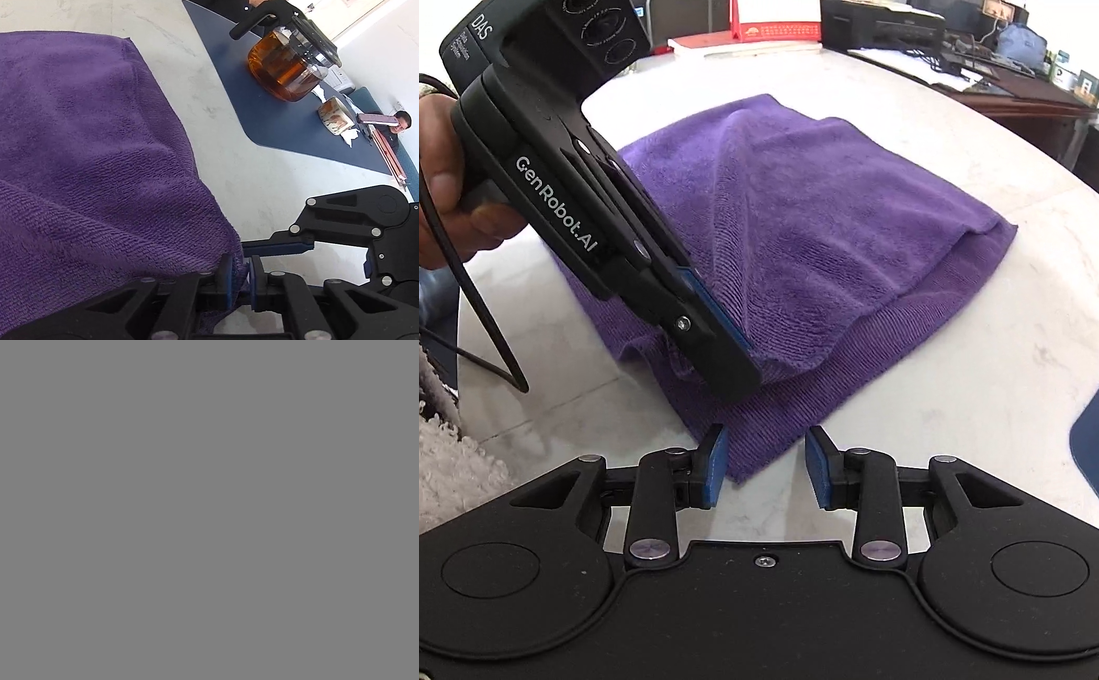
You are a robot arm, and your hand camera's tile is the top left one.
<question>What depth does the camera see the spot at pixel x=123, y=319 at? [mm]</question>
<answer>Maybe 61 millimeters.</answer>
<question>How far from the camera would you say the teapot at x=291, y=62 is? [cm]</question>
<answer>Approximately 37.1 centimeters.</answer>
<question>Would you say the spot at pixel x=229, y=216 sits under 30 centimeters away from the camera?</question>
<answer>yes</answer>
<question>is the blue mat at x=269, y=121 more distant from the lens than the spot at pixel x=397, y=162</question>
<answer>no</answer>
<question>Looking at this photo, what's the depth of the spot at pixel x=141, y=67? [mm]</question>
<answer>Roughly 231 millimeters.</answer>
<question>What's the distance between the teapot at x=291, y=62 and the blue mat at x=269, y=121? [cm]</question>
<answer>I get 11.0 centimeters.</answer>
